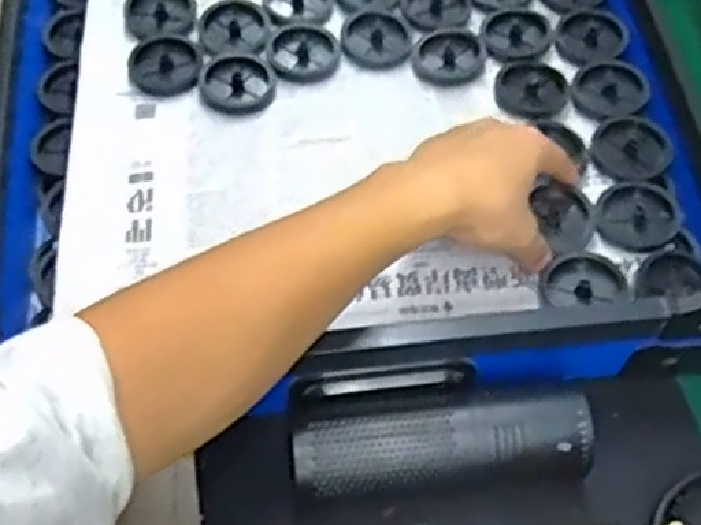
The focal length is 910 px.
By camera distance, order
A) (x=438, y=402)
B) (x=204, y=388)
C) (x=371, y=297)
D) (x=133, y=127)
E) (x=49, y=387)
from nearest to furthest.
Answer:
(x=49, y=387)
(x=204, y=388)
(x=438, y=402)
(x=371, y=297)
(x=133, y=127)

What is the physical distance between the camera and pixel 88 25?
2.339 feet

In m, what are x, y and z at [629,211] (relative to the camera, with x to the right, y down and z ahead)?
(0.183, -0.034, 0.592)

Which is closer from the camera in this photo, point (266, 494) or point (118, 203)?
point (266, 494)

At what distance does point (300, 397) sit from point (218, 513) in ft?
0.26

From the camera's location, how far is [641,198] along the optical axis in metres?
0.59

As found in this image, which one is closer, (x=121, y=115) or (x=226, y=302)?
(x=226, y=302)

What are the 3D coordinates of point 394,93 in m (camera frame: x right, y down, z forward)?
(0.033, -0.124, 0.668)

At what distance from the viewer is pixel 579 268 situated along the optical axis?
0.56 m

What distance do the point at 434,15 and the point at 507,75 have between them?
81mm

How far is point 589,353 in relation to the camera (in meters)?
0.53

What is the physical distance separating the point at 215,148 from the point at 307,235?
211 millimetres

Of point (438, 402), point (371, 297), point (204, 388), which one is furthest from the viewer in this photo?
point (371, 297)

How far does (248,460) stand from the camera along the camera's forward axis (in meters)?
0.52

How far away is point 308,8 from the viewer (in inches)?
27.99

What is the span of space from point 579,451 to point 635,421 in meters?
0.07

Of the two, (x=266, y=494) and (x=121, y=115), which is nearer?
(x=266, y=494)

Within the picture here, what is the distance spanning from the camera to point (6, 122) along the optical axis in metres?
0.60

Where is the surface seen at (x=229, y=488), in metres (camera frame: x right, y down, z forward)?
(-0.069, 0.129, 0.518)

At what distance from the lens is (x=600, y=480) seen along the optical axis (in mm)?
530

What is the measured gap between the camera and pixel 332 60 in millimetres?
684

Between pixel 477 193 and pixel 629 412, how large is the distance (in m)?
0.18

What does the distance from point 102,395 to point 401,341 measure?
0.578 ft
